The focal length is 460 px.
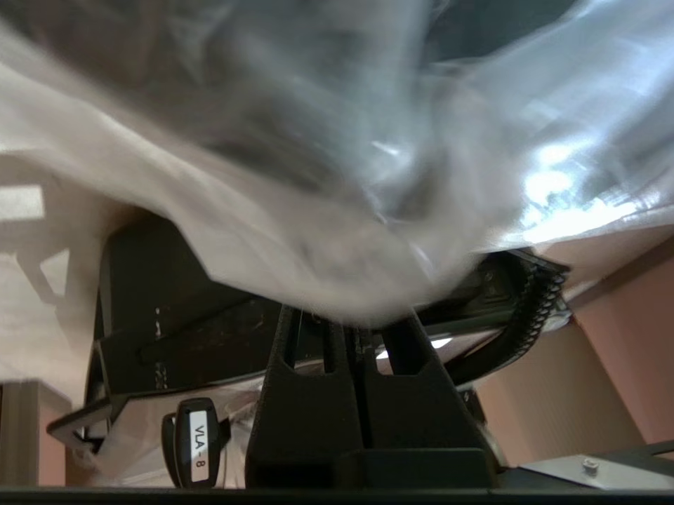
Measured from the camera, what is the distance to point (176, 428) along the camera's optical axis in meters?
0.28

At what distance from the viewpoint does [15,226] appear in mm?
456

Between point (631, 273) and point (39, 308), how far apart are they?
134.0 cm

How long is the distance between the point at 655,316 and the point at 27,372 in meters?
1.38

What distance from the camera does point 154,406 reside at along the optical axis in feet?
1.04

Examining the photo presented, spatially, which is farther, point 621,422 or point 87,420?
point 621,422

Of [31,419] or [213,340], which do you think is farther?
[31,419]

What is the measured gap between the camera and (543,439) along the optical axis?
45.70 inches

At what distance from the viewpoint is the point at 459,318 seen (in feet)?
1.07

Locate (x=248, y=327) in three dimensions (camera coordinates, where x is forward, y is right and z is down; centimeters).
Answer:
(29.9, -5.9, 5.0)

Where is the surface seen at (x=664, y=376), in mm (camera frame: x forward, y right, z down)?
(1125, 756, 291)

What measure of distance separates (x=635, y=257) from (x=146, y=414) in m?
1.28

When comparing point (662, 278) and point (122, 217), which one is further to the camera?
point (662, 278)

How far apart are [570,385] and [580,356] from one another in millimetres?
83

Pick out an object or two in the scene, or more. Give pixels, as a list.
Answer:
- bag (295, 210)

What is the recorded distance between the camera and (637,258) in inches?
48.84

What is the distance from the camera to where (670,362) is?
1119 millimetres

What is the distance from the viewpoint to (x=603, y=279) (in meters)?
1.32
